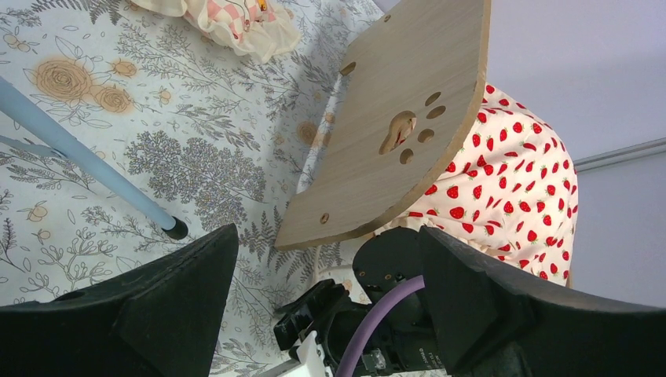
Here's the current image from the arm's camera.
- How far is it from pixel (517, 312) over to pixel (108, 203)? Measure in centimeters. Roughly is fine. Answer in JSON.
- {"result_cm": 35}
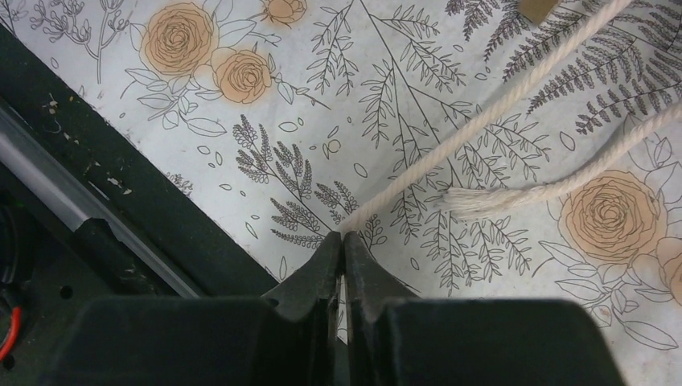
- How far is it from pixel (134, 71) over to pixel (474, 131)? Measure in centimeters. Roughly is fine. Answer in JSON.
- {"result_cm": 17}
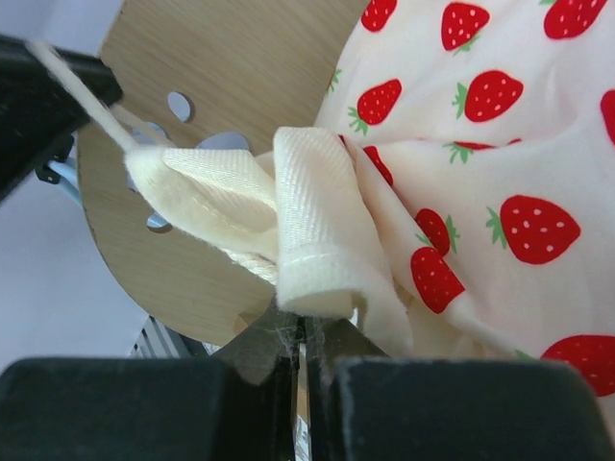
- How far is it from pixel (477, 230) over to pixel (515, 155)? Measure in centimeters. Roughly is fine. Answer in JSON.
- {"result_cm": 2}
